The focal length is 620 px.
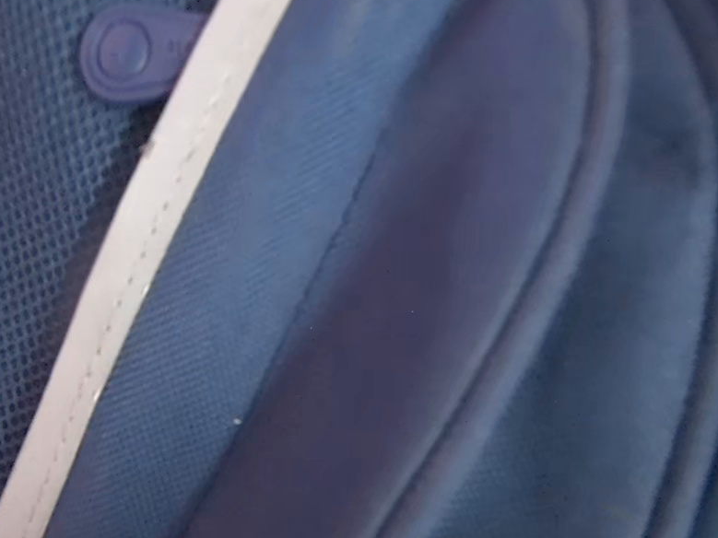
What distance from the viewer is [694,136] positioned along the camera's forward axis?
0.327ft

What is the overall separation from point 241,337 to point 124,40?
0.04 m

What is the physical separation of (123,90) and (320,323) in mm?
41

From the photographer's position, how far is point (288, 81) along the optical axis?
0.08 metres

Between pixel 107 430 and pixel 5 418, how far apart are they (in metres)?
0.02

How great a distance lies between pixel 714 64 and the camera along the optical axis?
0.10 m

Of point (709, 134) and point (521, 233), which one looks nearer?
point (521, 233)

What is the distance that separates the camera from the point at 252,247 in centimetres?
8.5

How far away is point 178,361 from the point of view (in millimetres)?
85

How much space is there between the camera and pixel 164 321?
0.09 meters

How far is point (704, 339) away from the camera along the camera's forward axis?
0.10 metres

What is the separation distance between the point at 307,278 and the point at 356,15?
0.105 feet

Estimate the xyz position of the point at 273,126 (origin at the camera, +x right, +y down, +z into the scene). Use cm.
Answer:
(-1.2, -1.7, 8.4)

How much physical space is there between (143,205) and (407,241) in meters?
0.04

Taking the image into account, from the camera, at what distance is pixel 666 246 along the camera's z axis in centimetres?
9.8

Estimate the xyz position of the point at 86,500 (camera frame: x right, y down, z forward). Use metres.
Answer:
(-0.040, 0.033, 0.084)

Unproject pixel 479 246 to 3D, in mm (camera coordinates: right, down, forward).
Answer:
(13, -2, 81)

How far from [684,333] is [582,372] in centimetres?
1.3

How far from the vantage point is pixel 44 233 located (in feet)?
0.28
